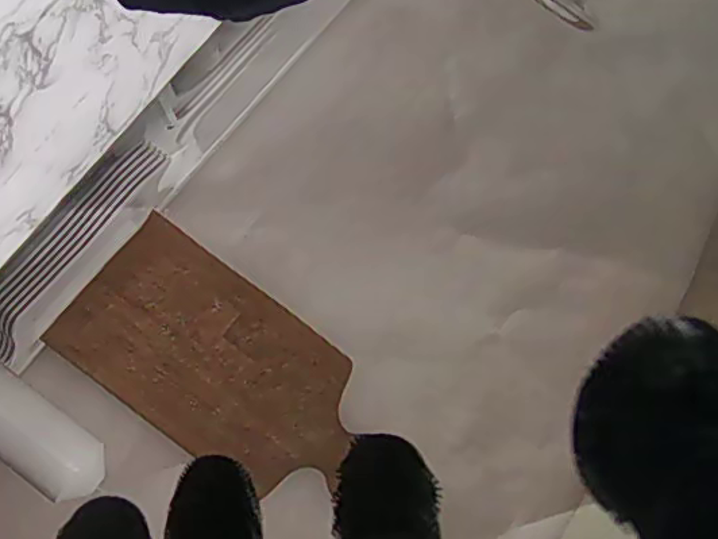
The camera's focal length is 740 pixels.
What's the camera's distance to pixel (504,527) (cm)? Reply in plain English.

In camera coordinates, pixel (504,527) has a depth of 68.7 cm.

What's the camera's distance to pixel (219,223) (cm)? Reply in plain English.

In camera coordinates, pixel (219,223) has a depth of 70.3 cm.

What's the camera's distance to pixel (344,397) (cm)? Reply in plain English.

In camera coordinates, pixel (344,397) has a depth of 68.3 cm.

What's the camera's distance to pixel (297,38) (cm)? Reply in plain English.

In camera coordinates, pixel (297,38) has a depth of 80.4 cm.

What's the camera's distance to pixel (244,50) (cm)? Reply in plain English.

In camera coordinates, pixel (244,50) has a depth of 77.5 cm.

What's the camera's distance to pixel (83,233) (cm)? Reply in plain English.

In camera coordinates, pixel (83,233) has a depth of 64.8 cm.

